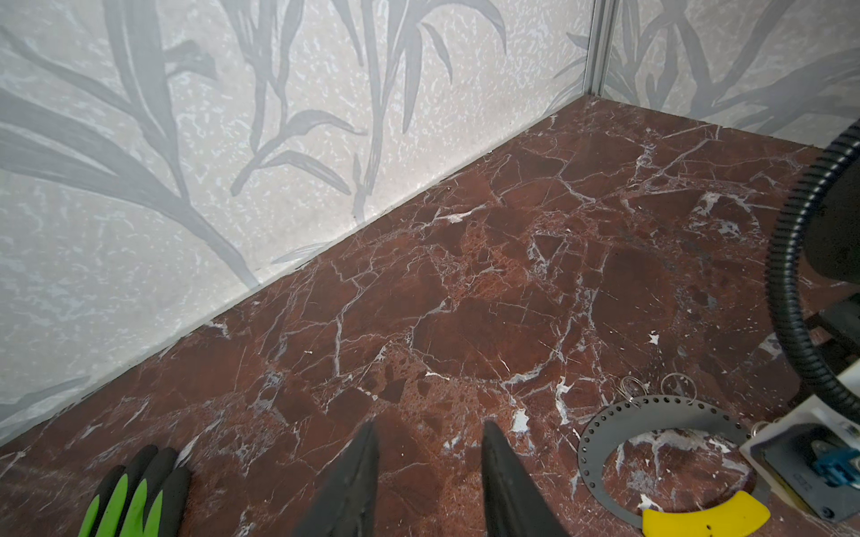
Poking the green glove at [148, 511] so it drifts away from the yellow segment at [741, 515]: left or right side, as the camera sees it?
right
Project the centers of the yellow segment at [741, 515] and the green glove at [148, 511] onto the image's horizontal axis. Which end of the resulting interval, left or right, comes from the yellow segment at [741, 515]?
right
